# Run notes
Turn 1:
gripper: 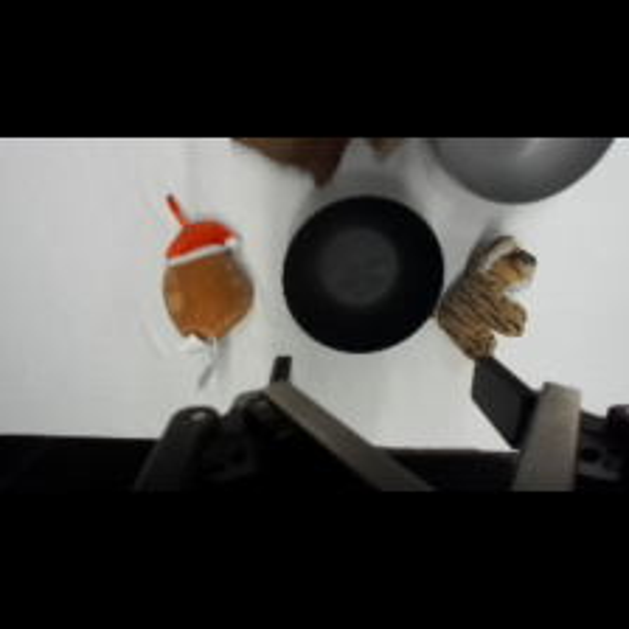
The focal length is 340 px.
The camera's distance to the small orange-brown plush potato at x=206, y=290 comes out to 363 mm.
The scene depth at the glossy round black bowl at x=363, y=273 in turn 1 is 426 mm.
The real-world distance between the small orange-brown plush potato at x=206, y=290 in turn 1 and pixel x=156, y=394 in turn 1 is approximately 229 mm.
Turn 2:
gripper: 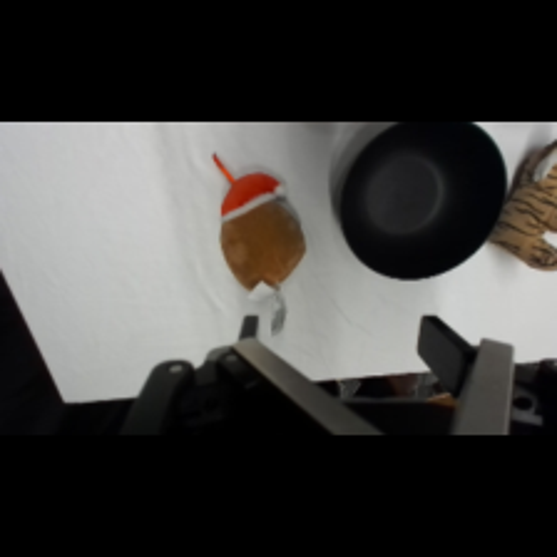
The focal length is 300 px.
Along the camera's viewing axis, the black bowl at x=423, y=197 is 378 mm out.
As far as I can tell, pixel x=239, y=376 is 99 mm from the camera.
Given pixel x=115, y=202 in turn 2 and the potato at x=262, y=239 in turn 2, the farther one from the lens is pixel x=115, y=202 in turn 2.
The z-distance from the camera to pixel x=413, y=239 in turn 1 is 383 mm.
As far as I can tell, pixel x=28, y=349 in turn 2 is 510 mm from the camera.
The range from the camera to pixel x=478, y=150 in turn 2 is 315 mm.
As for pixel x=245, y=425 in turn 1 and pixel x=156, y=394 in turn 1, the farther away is pixel x=156, y=394 in turn 1.
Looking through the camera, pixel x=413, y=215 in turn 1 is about 348 mm away.
